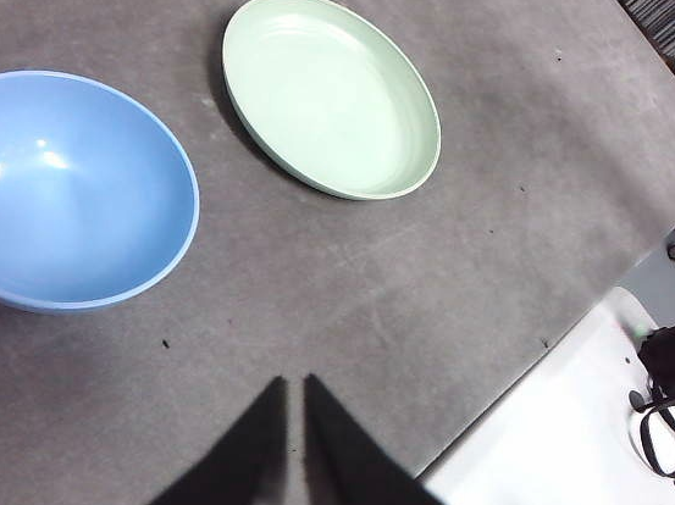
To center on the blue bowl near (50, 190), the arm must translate left.
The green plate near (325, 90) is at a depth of 469 mm.
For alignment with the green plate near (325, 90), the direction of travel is right.
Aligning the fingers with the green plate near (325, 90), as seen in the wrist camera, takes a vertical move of 40 mm up.
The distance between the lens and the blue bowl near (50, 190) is 321 mm.
